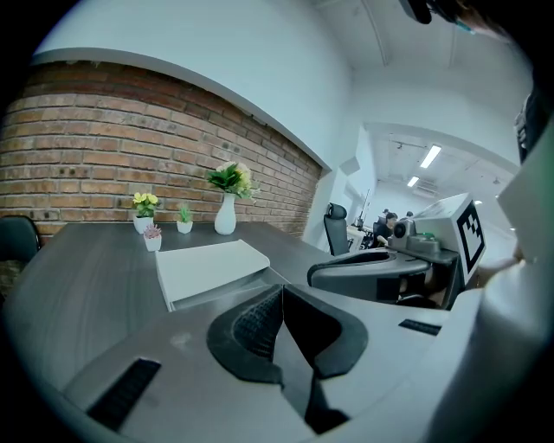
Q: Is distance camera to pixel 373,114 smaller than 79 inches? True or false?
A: True
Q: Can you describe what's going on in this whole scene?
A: A fisheye view looks past a gripper's dark jaws to a dark table with a flat white object, a white vase and some small potted plants. A brick wall stands behind the table, and to the right there is another gripper-like device with a black-and-white marker. Farther back is a bright office space with an office chair and a person.
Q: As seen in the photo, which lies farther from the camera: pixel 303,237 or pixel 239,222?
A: pixel 303,237
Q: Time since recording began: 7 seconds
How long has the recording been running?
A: The recording has been running for 7 seconds.
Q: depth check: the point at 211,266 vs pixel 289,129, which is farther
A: pixel 289,129
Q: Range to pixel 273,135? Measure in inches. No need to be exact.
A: 32
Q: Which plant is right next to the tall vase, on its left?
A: A small green potted plant
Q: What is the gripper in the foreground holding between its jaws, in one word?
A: Nothing
